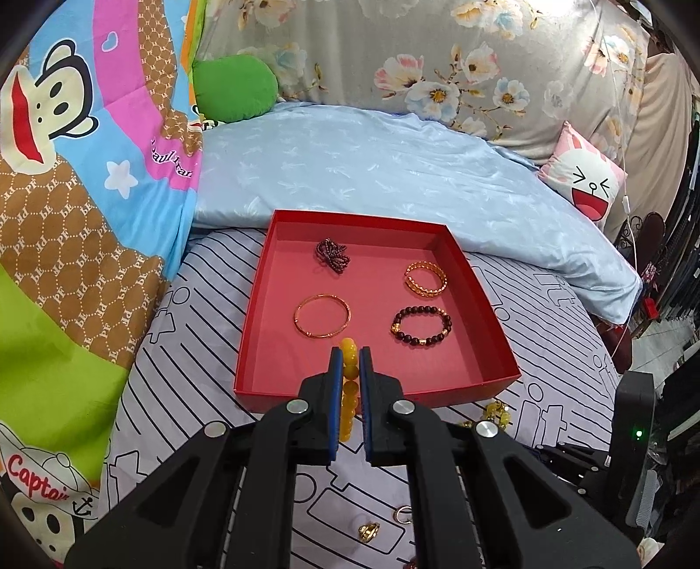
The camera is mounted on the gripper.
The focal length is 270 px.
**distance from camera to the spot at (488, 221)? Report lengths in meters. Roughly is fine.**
0.43 m

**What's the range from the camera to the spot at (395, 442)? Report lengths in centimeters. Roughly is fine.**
7 cm

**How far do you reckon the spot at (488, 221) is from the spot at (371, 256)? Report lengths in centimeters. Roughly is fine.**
25 cm

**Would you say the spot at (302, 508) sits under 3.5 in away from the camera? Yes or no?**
no

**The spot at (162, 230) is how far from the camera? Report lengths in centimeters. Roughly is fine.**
30 cm

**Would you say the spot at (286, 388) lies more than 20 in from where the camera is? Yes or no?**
no

